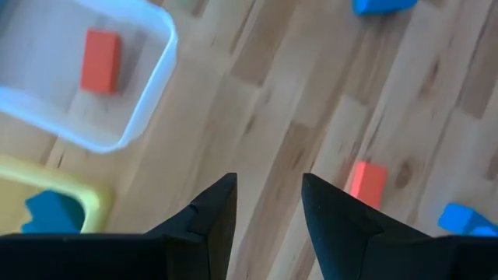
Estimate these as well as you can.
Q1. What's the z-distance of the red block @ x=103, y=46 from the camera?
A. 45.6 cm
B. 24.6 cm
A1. B

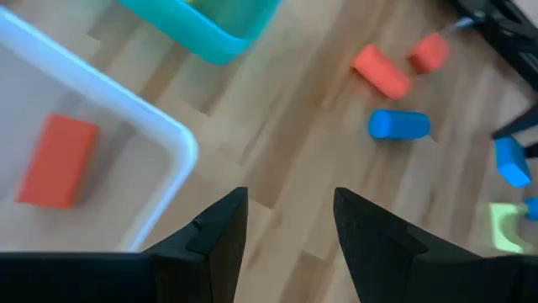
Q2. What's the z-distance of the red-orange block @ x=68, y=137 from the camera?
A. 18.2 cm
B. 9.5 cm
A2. A

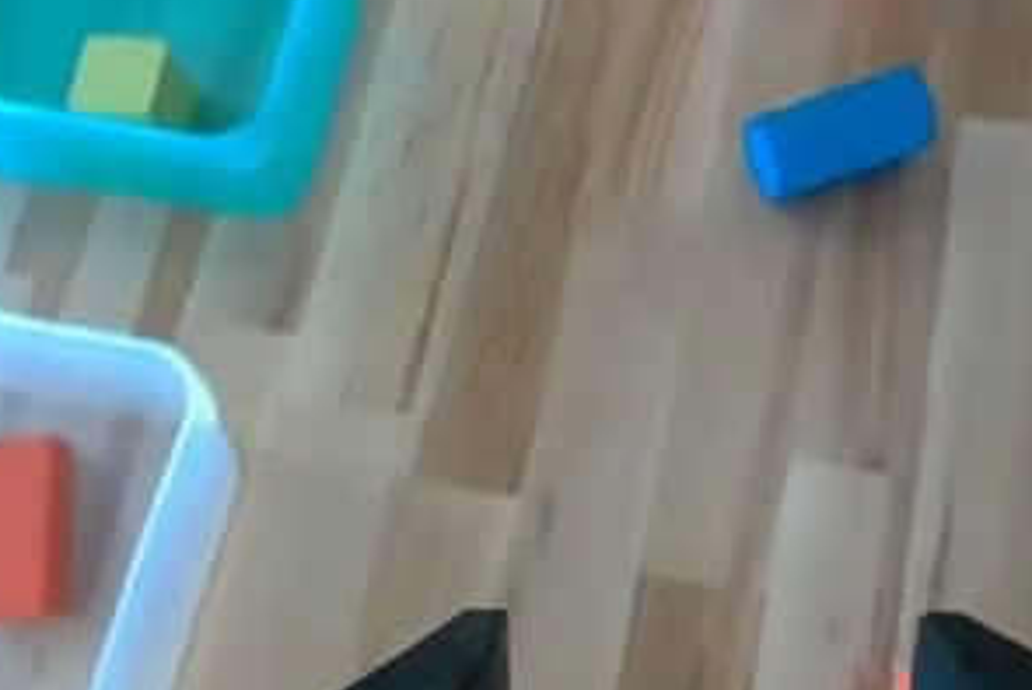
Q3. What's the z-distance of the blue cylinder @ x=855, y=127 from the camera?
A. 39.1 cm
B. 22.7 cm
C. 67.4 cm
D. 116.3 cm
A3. A

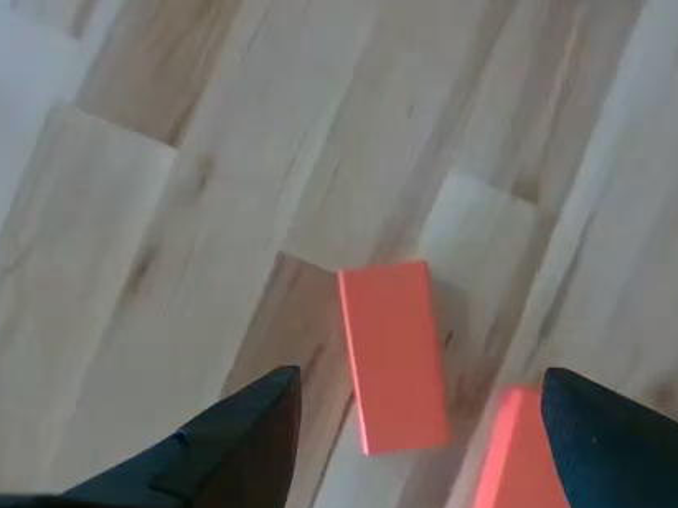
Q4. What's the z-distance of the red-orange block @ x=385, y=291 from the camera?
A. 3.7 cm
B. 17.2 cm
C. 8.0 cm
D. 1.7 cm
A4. B

